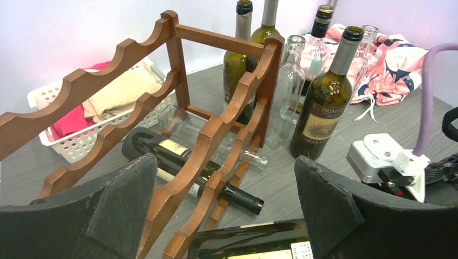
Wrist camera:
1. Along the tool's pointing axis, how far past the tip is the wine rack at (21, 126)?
Approx. 0.09 meters.
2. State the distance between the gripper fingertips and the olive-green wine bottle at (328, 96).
Looks like 0.31 meters.
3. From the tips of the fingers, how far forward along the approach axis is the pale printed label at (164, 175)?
About 0.14 meters along the axis.
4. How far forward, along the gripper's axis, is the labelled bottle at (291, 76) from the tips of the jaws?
0.26 meters or so.
